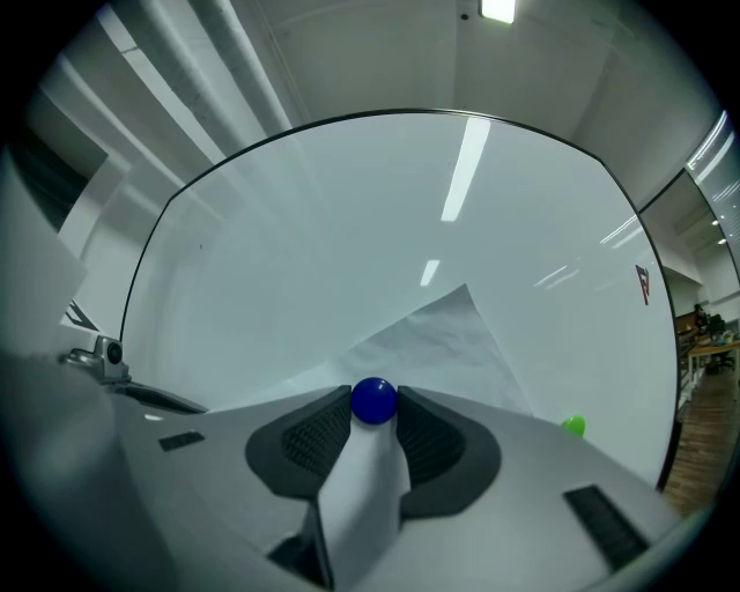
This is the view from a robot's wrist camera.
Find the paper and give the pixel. (445, 341)
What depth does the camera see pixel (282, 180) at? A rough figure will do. 0.19 m
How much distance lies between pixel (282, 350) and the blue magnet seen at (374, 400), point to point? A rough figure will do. 0.08 m
